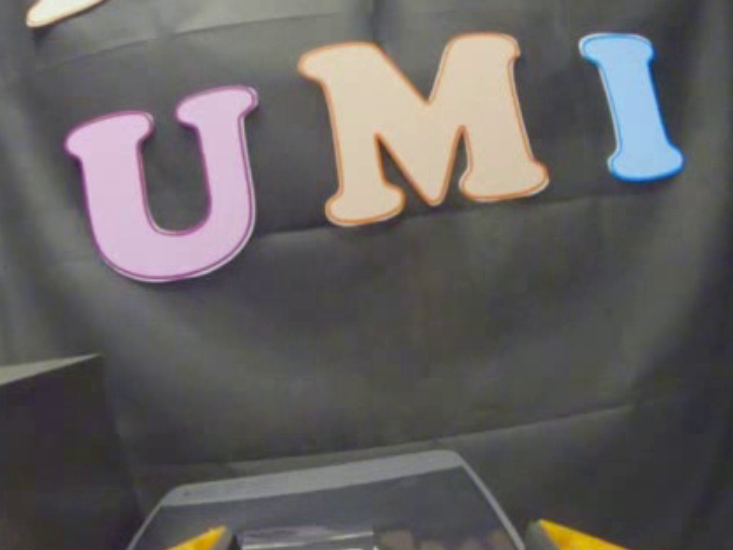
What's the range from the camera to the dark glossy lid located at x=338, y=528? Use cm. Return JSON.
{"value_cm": 51.4}
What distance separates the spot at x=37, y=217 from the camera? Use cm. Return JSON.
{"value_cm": 77.7}
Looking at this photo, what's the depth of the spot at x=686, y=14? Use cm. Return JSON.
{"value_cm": 87.2}
